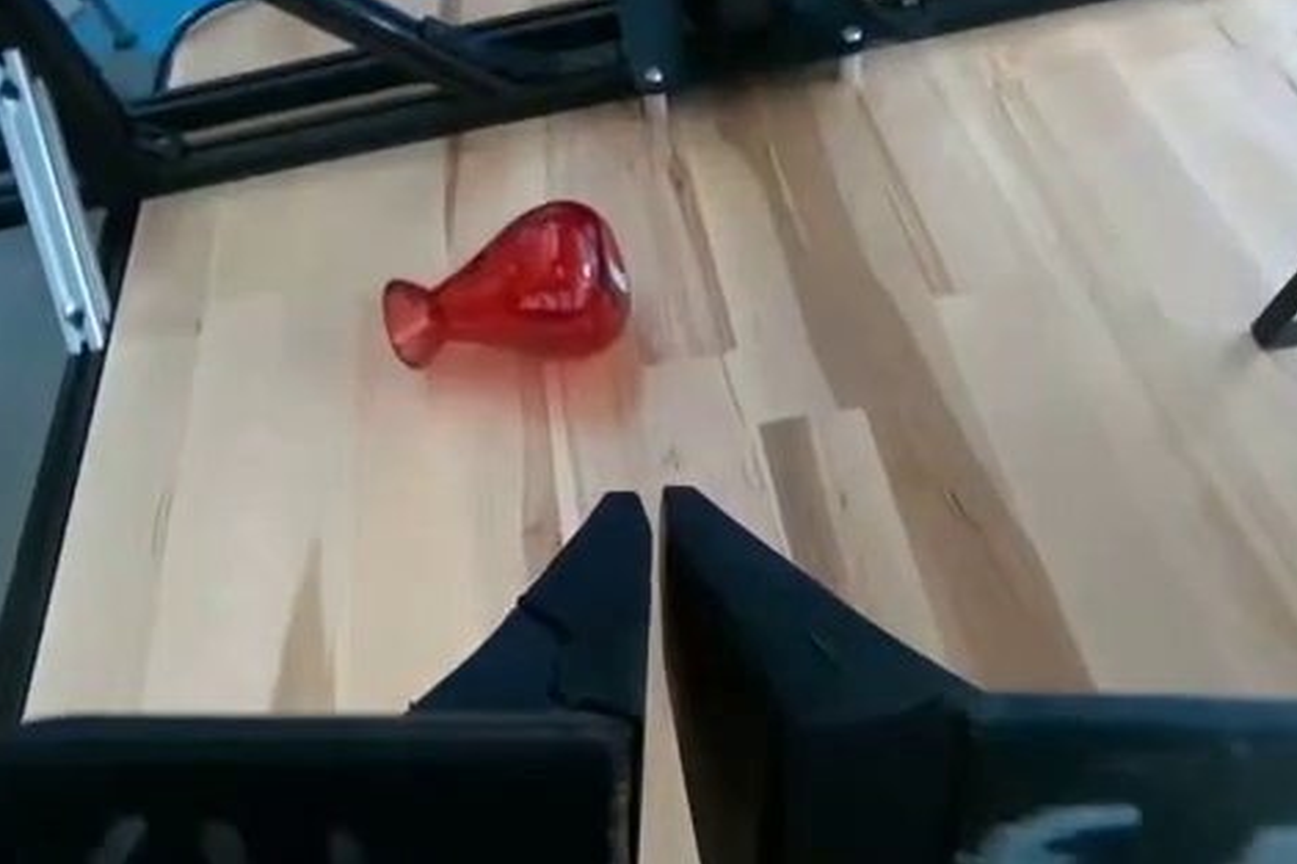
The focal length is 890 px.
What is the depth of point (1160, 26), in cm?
46.7
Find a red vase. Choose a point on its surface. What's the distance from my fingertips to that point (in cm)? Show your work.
Where the fingertips would meet: pixel (651, 526), depth ~ 10.9 cm
Red vase: pixel (536, 299), depth ~ 37.9 cm
Ahead = object depth - fingertip depth = 37.9 - 10.9 = 27.0 cm
Right of the fingertips ~ -2.2 cm
Down from the fingertips ~ -5.0 cm
Total distance = sqrt(ahead**2 + right**2 + down**2) = sqrt(27.0**2 + (-2.2)**2 + (-5.0)**2) = 27.5 cm
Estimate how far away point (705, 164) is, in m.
0.47
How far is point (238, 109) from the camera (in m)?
0.54
